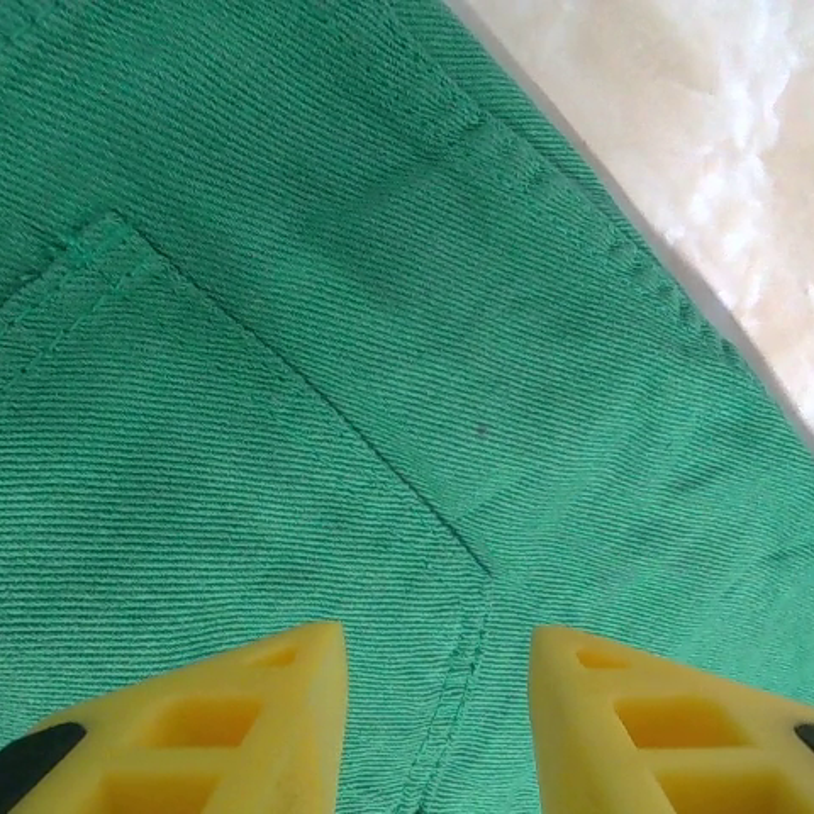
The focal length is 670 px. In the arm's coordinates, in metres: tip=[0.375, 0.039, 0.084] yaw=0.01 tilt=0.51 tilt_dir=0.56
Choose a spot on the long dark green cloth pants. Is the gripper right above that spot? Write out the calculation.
Long dark green cloth pants: at (326, 340)
Going straight down, the gripper lands at: (318, 515)
Gap right in the image: about 0.002 m
Gap up in the image: about 0.039 m
Image right, in the arm's axes = (cos(yaw), sin(yaw)) = (cos(0.01), sin(0.01)) = (1.000, 0.010)
Image up, in the arm's axes = (-sin(yaw), cos(yaw)) = (-0.010, 1.000)
Move = gap right * image right + gap up * image up = 0.002 * (1.000, 0.010) + 0.039 * (-0.010, 1.000) = (0.002, 0.039) m
Target = tip + move = (0.375, 0.039) + (0.002, 0.039) = (0.377, 0.078) m
Distance to move = sqrt(0.002^2 + 0.039^2) = 0.039 m
Lined up (within 0.02 m)? 0.039 >= 0.02, so no
